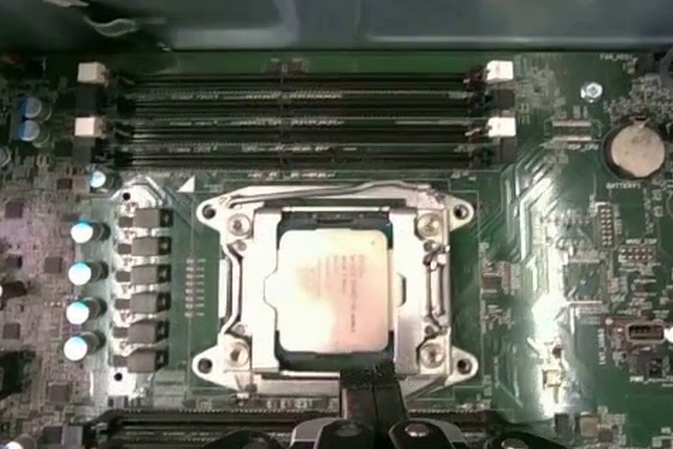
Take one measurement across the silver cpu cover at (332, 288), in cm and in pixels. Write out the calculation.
True span ≈ 8.3 cm
Endpoints: (220, 288), (449, 288)
Span in pixels = 449 − 220 = 229 px
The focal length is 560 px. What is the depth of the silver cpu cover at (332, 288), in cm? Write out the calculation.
Distance from the camera = focal length × true span / span in pixels = 560 × 8.3 / 229 = 20.3 cm
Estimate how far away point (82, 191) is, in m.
0.211
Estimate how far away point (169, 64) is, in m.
0.218
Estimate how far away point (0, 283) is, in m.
0.198
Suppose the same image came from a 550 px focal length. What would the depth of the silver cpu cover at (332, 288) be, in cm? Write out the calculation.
Distance from the camera = focal length × true span / span in pixels = 550 × 8.3 / 229 = 19.9 cm
